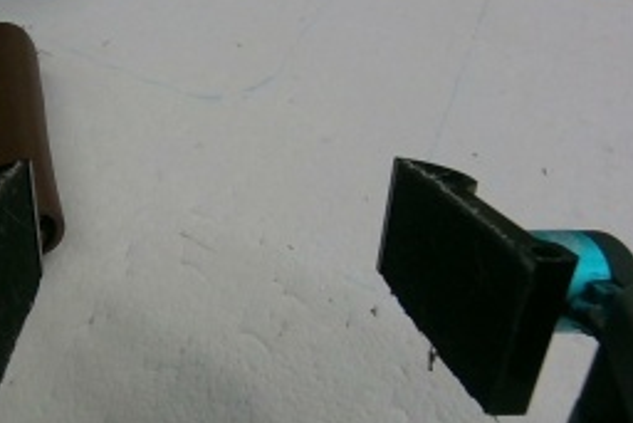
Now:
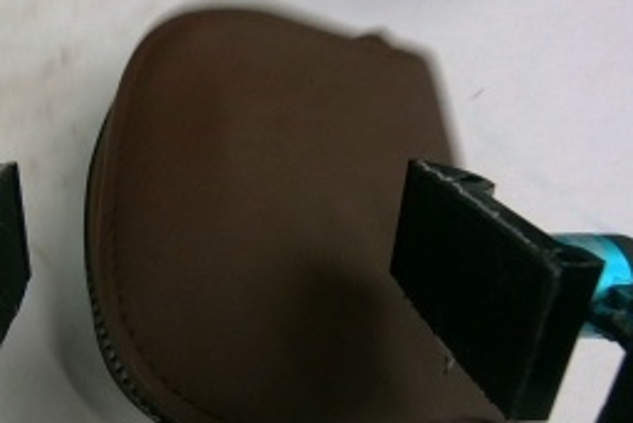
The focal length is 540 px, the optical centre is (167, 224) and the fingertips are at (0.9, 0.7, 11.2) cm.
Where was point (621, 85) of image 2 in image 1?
[222, 6]
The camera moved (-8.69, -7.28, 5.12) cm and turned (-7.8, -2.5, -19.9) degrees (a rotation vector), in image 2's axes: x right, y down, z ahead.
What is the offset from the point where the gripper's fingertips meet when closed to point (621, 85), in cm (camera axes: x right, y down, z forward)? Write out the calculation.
Match in image 1: (222, 6)
Lens distortion: small
With the camera's turn undone = (222, 6) rotated by (7.8, 2.5, 19.9) degrees = (339, -47)
Disparity in x = 339 - 621 = -282 px
Pixels from centre = 339 - 167 = 172 px
Depth = (focal length · move right - pixels from centre · move ahead) / disparity = (540 · (-8.69) - 172 · 5.12) / (-282) = (-4692.6 - 880.64) / (-282) = -5573.24 / (-282) = 19.8 cm
Right of the camera ≈ 16.9 cm
Down from the camera ≈ -5.2 cm
From the fingertips = (right, down, depth) - fingertips = (16.9, -5.2, 19.8) - (0.9, 0.7, 11.2) = (16.0, -5.9, 8.6) cm
Is that point where the fingertips would close? no
